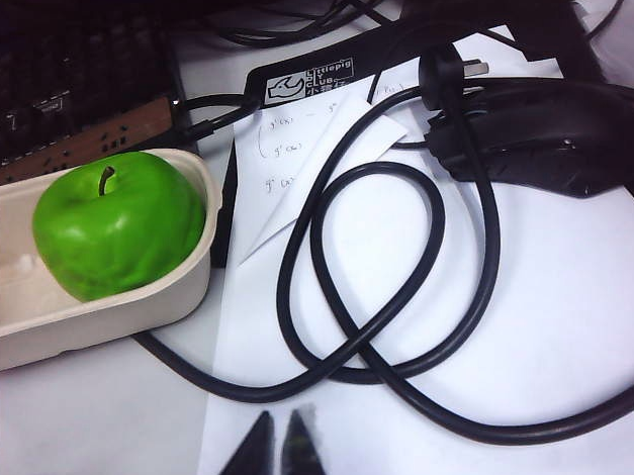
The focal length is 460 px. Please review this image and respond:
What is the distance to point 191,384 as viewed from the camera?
0.229 meters

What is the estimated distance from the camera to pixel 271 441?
199 mm

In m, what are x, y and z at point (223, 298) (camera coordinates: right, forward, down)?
(-0.052, 0.258, 0.034)

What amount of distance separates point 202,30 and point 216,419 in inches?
15.55

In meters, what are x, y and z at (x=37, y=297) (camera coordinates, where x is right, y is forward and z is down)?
(-0.164, 0.273, 0.035)

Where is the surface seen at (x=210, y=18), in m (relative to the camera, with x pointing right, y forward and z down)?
(-0.109, 0.477, -0.225)

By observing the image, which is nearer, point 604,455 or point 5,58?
point 604,455

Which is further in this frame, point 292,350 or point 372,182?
point 372,182

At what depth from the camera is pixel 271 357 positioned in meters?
0.229

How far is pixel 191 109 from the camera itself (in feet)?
1.270

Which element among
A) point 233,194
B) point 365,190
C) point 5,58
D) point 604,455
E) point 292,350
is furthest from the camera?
point 5,58

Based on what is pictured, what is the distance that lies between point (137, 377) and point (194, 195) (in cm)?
9.8

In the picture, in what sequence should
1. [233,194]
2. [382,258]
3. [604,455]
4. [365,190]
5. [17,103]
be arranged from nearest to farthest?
[604,455]
[382,258]
[365,190]
[233,194]
[17,103]

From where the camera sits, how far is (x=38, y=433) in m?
0.231

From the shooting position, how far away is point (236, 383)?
224mm

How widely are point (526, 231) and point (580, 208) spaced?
0.107 feet

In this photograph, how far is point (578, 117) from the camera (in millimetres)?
242

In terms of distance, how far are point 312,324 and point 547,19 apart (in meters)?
0.282

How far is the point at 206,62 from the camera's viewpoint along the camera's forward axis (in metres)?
0.431

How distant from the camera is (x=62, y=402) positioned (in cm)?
23.9

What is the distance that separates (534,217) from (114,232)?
0.211 m

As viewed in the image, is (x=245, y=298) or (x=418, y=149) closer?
(x=245, y=298)

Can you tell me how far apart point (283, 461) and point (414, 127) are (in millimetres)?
218
